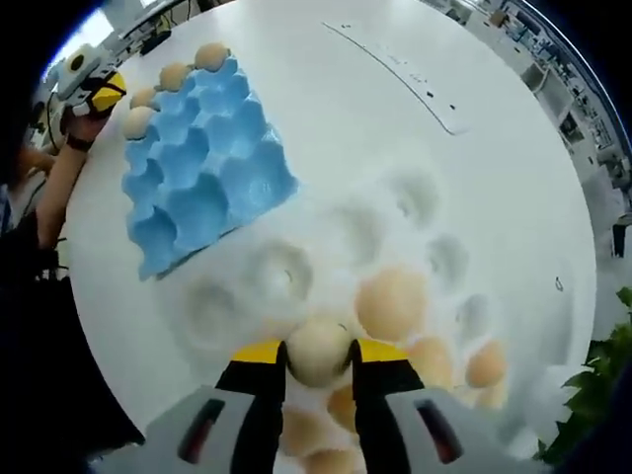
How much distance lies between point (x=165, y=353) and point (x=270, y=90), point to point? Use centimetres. Around 28.7 cm, point to point.
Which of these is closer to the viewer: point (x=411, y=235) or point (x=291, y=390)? It looks like point (x=291, y=390) is nearer.
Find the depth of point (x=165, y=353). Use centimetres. About 13.9 cm from the camera.
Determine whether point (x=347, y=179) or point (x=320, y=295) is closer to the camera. Point (x=320, y=295), by the look of it.
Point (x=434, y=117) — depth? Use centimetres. That's 17.6 cm.
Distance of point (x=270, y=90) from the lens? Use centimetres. Approximately 17.3 cm.
